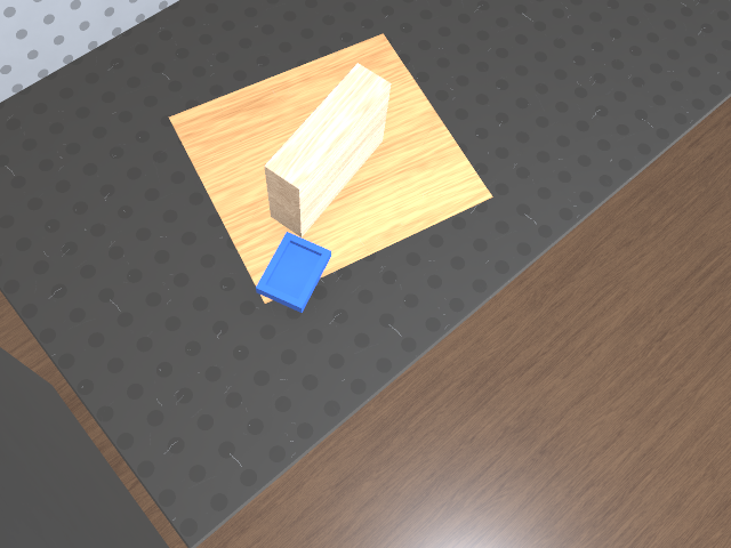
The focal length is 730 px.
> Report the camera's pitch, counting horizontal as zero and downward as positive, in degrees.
67
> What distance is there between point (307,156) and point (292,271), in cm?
14.4
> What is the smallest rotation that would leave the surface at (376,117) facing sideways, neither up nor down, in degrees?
0
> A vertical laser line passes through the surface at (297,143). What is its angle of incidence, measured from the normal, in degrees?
0
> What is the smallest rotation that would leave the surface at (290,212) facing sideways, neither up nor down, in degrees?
0
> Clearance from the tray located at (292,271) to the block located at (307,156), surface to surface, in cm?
0.7
